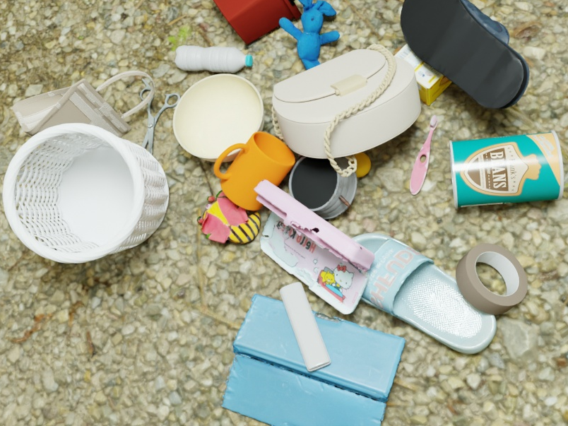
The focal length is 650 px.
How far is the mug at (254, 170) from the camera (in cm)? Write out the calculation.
Edge pixels: (277, 137), (228, 198)
Actual size ≈ 11.9 cm
Size in the image = √((277 - 228)² + (198 - 137)²) = 78 px
Distance from the camera = focal length · actual size / size in the image = 650 · 11.9 / 78 = 99.2 cm
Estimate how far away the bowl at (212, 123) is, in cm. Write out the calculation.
Edge pixels: (172, 117), (263, 117)
Actual size ≈ 14.8 cm
Size in the image = 263 - 172 = 91 px
Distance from the camera = focal length · actual size / size in the image = 650 · 14.8 / 91 = 105.7 cm
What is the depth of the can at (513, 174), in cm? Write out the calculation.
Edge pixels: (451, 173), (562, 165)
Actual size ≈ 16.0 cm
Size in the image = √((562 - 451)² + (173 - 165)²) = 111 px
Distance from the camera = focal length · actual size / size in the image = 650 · 16.0 / 111 = 93.7 cm
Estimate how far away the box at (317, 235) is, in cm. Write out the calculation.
Edge pixels: (254, 187), (369, 269)
Actual size ≈ 20.0 cm
Size in the image = √((369 - 254)² + (269 - 187)²) = 141 px
Distance from the camera = focal length · actual size / size in the image = 650 · 20.0 / 141 = 92.2 cm
